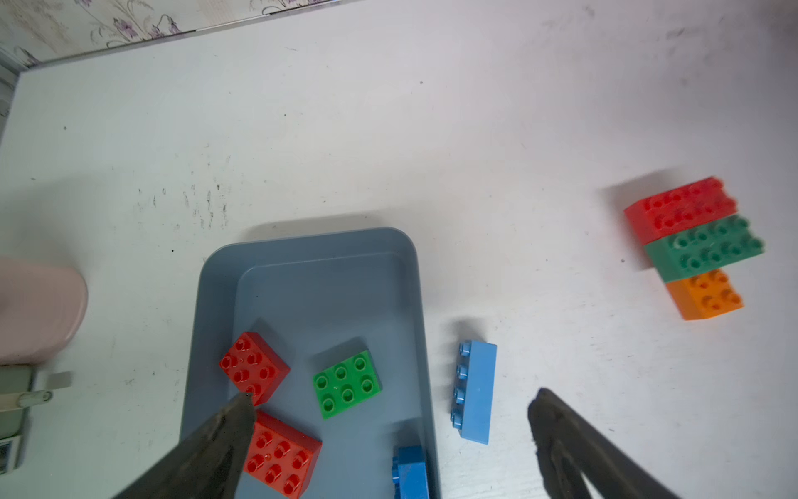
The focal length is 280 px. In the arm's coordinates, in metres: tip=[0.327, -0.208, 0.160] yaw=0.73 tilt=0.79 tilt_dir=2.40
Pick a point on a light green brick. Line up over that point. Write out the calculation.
Light green brick: pixel (346, 384)
Where the gripper would land: (411, 367)
Gap right in the image ≈ -0.051 m
Gap up in the image ≈ -0.011 m
Image right, in the arm's axes = (cos(yaw), sin(yaw)) = (cos(0.73), sin(0.73)) = (0.745, 0.667)
Image up, in the arm's axes = (-sin(yaw), cos(yaw)) = (-0.667, 0.745)
Move = gap right × image right + gap up × image up = -0.051 × (0.745, 0.667) + (-0.011) × (-0.667, 0.745) = (-0.031, -0.042) m
Target = tip + move = (0.327, -0.208) + (-0.031, -0.042) = (0.296, -0.250) m
Length of the move = √((-0.031)² + (-0.042)²) = 0.052 m
Lined up already (within 0.02 m)? 0.052 ≥ 0.02, so no
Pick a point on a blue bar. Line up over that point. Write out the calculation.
Blue bar: pixel (473, 391)
Where the gripper would land: (411, 367)
Gap right in the image ≈ 0.046 m
Gap up in the image ≈ -0.013 m
Image right, in the arm's axes = (cos(yaw), sin(yaw)) = (cos(0.73), sin(0.73)) = (0.745, 0.667)
Image up, in the arm's axes = (-sin(yaw), cos(yaw)) = (-0.667, 0.745)
Move = gap right × image right + gap up × image up = 0.046 × (0.745, 0.667) + (-0.013) × (-0.667, 0.745) = (0.043, 0.021) m
Target = tip + move = (0.327, -0.208) + (0.043, 0.021) = (0.370, -0.187) m
Length of the move = √(0.043² + 0.021²) = 0.048 m
Lined up already (within 0.02 m)? 0.048 ≥ 0.02, so no
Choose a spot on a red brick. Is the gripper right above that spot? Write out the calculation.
Red brick: pixel (254, 367)
Where the gripper would land: (411, 367)
Gap right in the image ≈ -0.131 m
Gap up in the image ≈ 0.001 m
Image right, in the arm's axes = (cos(yaw), sin(yaw)) = (cos(0.73), sin(0.73)) = (0.745, 0.667)
Image up, in the arm's axes = (-sin(yaw), cos(yaw)) = (-0.667, 0.745)
Move = gap right × image right + gap up × image up = -0.131 × (0.745, 0.667) + 0.001 × (-0.667, 0.745) = (-0.098, -0.087) m
Target = tip + move = (0.327, -0.208) + (-0.098, -0.087) = (0.229, -0.295) m
Length of the move = √((-0.098)² + (-0.087)²) = 0.131 m
Lined up (within 0.02 m)? 0.131 ≥ 0.02, so no
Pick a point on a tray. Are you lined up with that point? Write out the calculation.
Tray: pixel (302, 259)
Where the gripper would land: (411, 367)
Gap right in the image ≈ -0.105 m
Gap up in the image ≈ 0.091 m
Image right, in the arm's axes = (cos(yaw), sin(yaw)) = (cos(0.73), sin(0.73)) = (0.745, 0.667)
Image up, in the arm's axes = (-sin(yaw), cos(yaw)) = (-0.667, 0.745)
Move = gap right × image right + gap up × image up = -0.105 × (0.745, 0.667) + 0.091 × (-0.667, 0.745) = (-0.139, -0.002) m
Target = tip + move = (0.327, -0.208) + (-0.139, -0.002) = (0.188, -0.210) m
Length of the move = √((-0.139)² + (-0.002)²) = 0.139 m
Lined up (within 0.02 m)? 0.139 ≥ 0.02, so no
